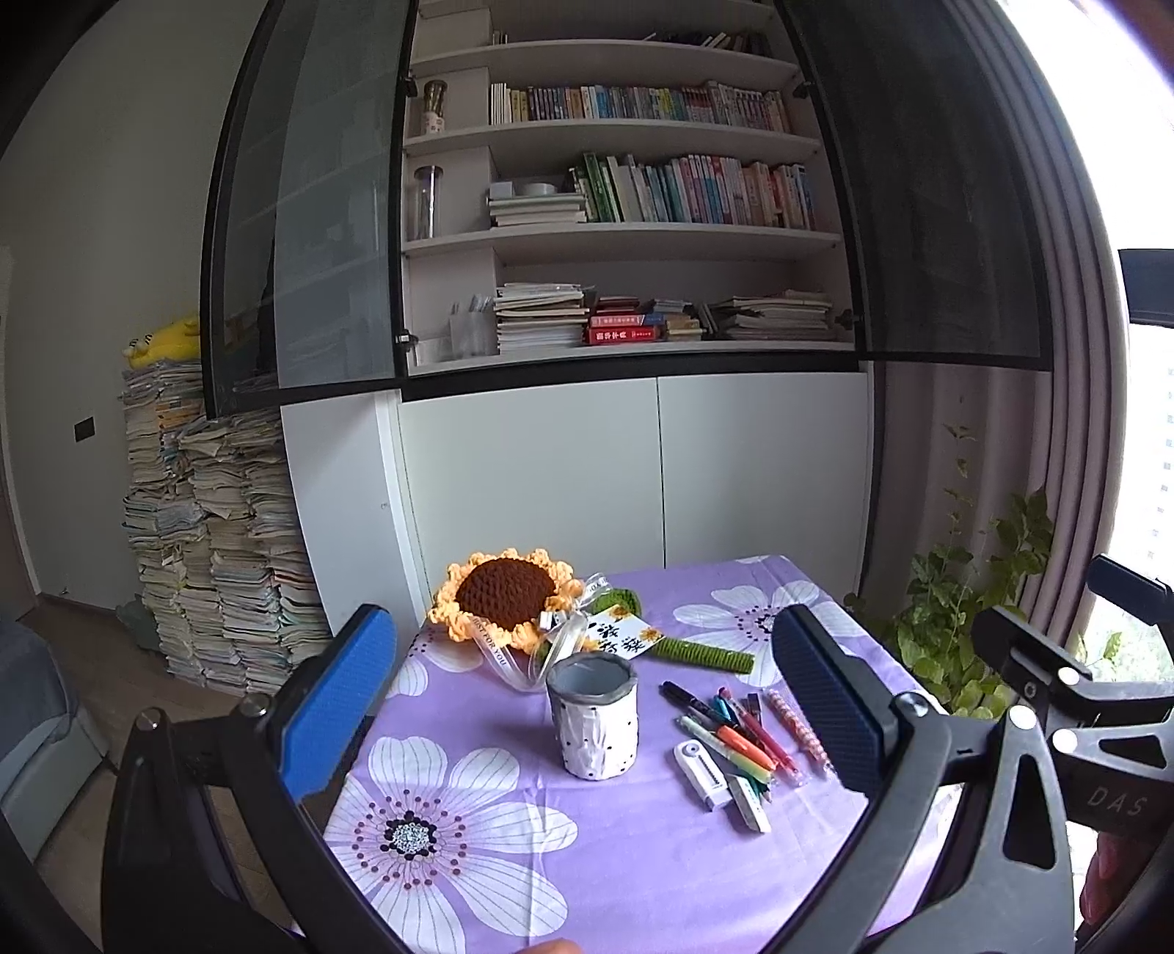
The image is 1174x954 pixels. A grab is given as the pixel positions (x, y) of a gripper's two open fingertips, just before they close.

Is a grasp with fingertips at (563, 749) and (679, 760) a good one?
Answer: No

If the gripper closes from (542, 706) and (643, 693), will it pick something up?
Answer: Yes

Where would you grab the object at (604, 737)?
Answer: [[538, 704], [648, 695]]

